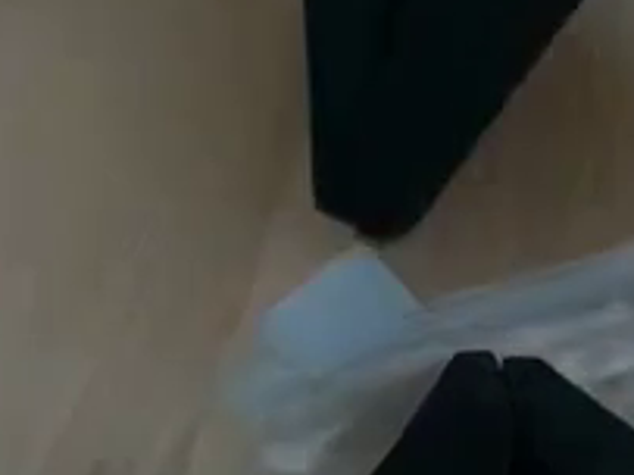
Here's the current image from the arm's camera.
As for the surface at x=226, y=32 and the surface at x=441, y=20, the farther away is the surface at x=226, y=32.
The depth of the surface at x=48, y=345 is 11.4 centimetres.
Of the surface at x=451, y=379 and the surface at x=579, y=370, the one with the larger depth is the surface at x=579, y=370.
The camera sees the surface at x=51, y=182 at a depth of 12.2 centimetres.
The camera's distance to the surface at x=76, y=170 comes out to 12.3 centimetres.
